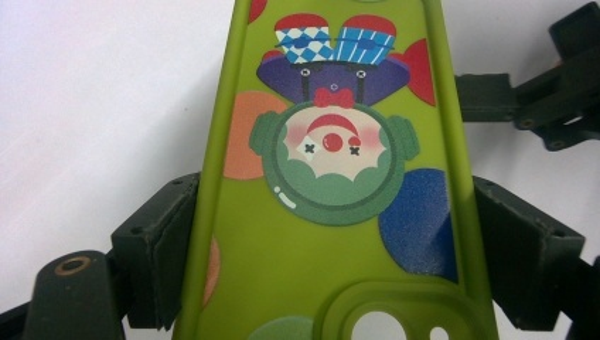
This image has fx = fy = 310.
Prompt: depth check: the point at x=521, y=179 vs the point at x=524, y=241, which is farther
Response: point at x=521, y=179

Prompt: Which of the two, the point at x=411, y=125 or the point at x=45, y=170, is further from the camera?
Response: point at x=45, y=170

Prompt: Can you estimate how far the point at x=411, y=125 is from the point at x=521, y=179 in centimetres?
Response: 14.0

